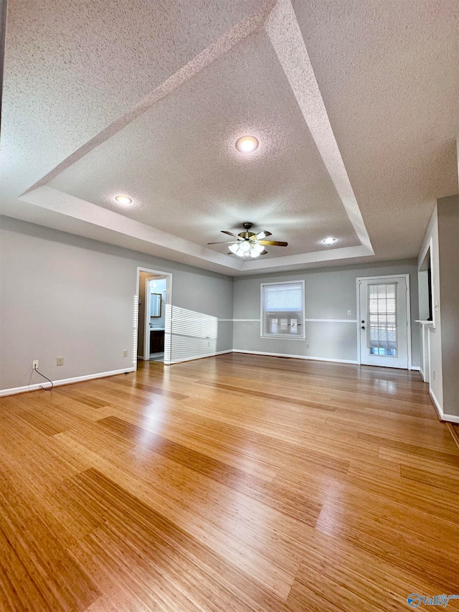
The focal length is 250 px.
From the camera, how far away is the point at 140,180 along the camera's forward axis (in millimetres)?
2824

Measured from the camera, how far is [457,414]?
267 cm

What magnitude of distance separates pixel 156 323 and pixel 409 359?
623 cm

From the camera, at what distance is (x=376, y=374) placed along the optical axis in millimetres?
4887

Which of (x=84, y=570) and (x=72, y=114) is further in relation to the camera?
(x=72, y=114)

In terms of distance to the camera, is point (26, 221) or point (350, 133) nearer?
point (350, 133)

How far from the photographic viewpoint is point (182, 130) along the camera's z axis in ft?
6.61

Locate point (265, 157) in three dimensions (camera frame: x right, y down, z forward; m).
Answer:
(0.33, -1.37, 2.35)

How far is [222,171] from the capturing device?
103 inches

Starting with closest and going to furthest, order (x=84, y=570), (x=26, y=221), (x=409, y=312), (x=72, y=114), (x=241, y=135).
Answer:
(x=84, y=570)
(x=72, y=114)
(x=241, y=135)
(x=26, y=221)
(x=409, y=312)

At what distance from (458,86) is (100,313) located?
4.83 metres

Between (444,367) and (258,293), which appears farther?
(258,293)

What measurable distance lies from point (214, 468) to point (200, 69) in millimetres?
2521

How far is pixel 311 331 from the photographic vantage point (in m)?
6.48

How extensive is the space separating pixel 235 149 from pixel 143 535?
277cm

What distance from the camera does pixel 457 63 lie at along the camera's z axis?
1276 mm

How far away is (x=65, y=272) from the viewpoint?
156 inches

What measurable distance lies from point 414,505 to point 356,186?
2569 mm

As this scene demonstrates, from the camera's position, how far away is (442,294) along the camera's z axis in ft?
9.18

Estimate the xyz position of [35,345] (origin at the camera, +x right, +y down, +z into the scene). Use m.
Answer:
(-2.77, 0.56, 3.62)

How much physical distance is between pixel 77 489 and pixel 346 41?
2.88m

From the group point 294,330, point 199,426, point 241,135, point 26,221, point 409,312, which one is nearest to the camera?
point 241,135

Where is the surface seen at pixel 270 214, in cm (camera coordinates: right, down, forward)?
(61, -134, 375)
